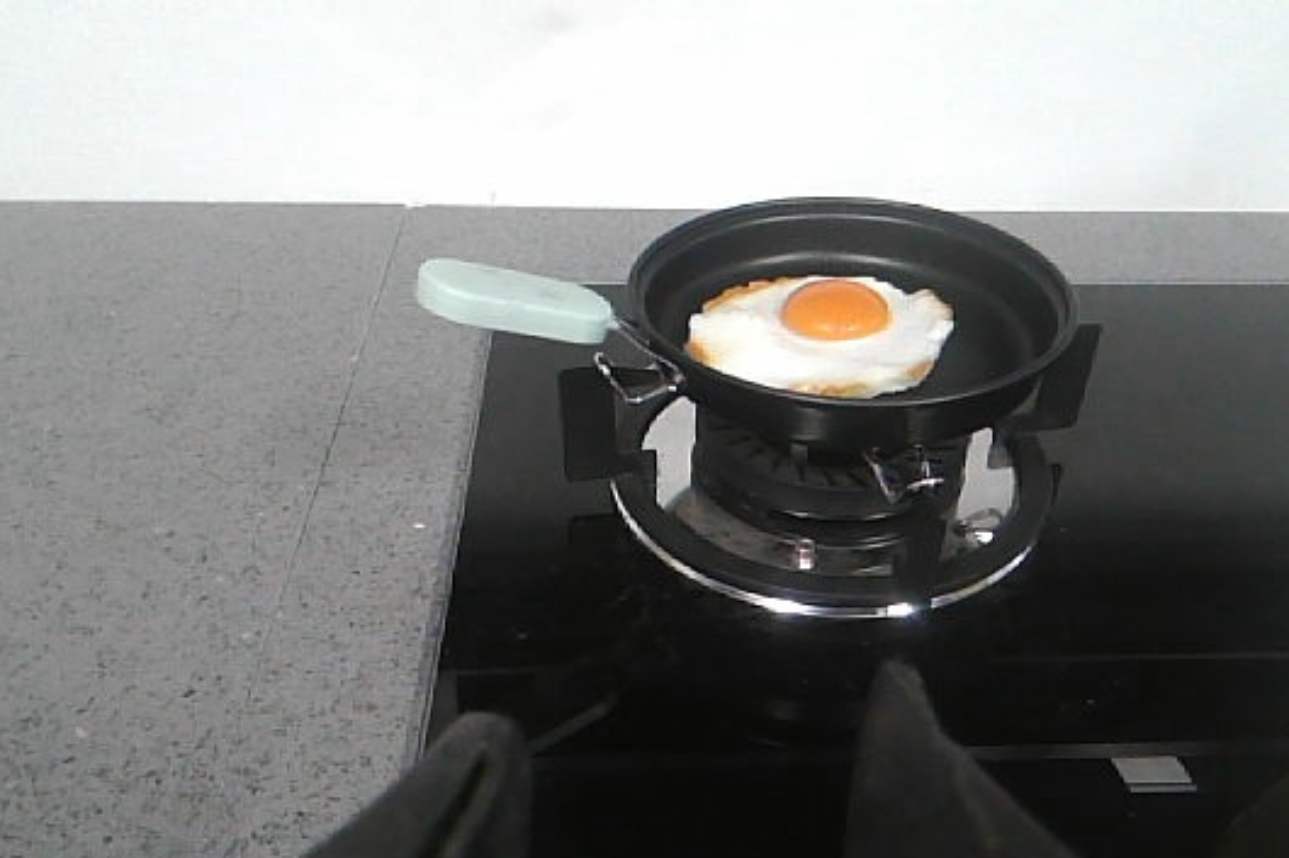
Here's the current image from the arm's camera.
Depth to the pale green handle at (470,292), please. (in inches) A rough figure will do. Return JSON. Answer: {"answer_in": 15}
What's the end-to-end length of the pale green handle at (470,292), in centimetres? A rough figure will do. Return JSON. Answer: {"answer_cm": 6}
